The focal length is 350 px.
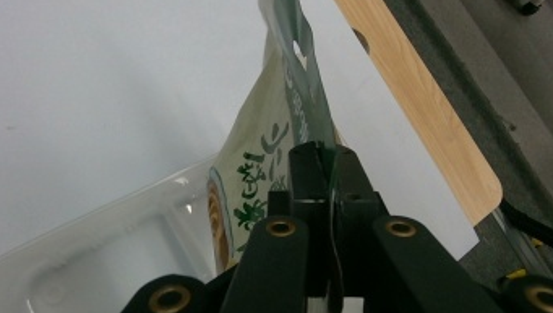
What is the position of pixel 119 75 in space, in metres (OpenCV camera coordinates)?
(-0.132, -0.069, 0.299)

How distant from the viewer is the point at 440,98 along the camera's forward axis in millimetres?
423

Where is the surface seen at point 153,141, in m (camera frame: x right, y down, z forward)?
(-0.101, -0.012, 0.292)

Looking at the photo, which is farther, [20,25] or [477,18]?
[477,18]

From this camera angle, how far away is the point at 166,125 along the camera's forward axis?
29.9cm

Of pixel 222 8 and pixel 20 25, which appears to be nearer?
pixel 20 25

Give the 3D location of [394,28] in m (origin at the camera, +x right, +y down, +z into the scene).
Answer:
(0.150, -0.162, 0.435)

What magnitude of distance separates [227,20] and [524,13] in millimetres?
1709

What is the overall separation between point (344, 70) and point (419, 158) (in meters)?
0.121

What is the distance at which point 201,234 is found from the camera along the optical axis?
0.282 meters

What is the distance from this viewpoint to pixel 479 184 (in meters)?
0.403

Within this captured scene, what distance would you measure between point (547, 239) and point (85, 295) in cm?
127.5

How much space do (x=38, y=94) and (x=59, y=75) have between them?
22 millimetres

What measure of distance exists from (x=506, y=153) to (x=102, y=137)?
4.496 ft

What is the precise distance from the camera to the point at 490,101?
50.99 inches

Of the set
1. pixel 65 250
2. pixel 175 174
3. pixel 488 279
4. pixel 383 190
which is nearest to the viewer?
pixel 65 250

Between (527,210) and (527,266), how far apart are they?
0.198 metres

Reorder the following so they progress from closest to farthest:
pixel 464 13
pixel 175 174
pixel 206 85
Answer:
pixel 175 174
pixel 206 85
pixel 464 13

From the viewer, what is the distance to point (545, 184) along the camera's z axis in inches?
49.39

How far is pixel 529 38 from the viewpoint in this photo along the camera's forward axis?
1.469 meters

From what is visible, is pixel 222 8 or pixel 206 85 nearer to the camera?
pixel 206 85

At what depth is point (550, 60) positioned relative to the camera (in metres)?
1.466

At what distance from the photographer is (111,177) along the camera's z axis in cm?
27.5
